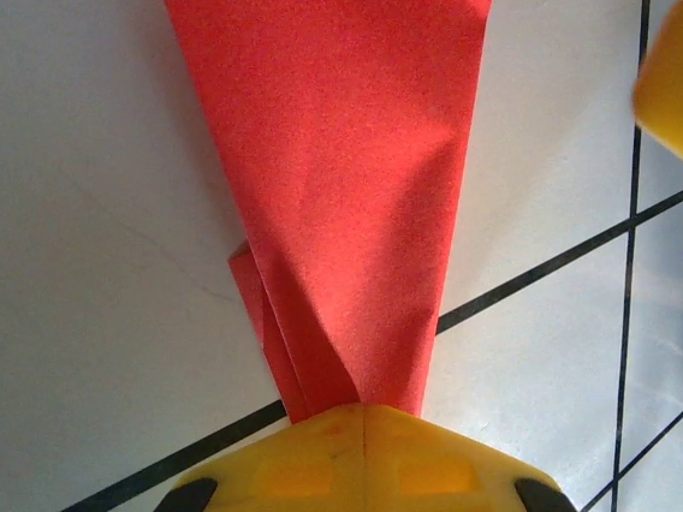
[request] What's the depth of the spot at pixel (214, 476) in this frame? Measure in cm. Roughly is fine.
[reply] 7 centimetres from the camera.
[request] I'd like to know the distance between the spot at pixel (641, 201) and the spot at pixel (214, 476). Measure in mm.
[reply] Best guess: 135 millimetres.
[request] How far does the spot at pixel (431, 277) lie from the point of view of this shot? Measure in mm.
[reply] 89 millimetres, roughly.
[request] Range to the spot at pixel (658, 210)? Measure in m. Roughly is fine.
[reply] The depth is 0.14 metres.
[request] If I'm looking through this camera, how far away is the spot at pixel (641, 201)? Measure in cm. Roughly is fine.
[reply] Roughly 14 centimetres.
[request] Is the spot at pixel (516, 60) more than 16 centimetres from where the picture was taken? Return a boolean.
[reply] False
